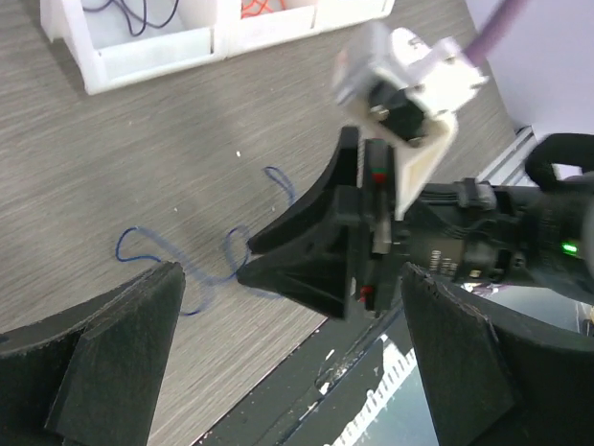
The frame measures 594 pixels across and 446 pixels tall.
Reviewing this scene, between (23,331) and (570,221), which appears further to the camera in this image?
(570,221)

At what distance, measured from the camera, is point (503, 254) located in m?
0.19

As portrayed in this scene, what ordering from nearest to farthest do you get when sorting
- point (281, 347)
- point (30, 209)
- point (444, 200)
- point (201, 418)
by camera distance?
point (444, 200)
point (30, 209)
point (201, 418)
point (281, 347)

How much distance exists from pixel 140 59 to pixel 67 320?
0.804 ft

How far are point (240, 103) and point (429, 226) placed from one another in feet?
0.78

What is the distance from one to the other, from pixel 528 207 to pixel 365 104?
0.347 ft

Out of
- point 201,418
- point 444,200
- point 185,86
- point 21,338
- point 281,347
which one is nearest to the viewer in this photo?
point 21,338

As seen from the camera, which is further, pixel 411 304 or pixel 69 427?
pixel 411 304

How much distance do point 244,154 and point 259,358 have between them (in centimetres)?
19.0

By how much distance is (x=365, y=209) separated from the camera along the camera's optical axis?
6.78 inches

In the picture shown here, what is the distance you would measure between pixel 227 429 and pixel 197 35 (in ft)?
1.07

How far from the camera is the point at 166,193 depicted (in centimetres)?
31.4

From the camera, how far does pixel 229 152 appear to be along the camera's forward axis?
0.35 meters

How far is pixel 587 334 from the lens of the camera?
72.6 cm

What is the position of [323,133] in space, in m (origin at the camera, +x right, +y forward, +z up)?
(0.029, 0.414, 0.098)

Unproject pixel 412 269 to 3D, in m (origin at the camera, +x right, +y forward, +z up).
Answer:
(0.042, 0.137, -0.017)

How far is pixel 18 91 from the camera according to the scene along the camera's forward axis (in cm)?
26.5

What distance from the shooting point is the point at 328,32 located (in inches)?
17.07

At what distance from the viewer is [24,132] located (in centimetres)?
26.4

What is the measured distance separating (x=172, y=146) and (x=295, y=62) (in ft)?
0.56

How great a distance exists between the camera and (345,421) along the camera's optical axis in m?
0.39

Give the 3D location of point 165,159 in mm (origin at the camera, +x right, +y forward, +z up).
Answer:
(-111, 316, 53)

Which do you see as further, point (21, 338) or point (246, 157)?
point (246, 157)
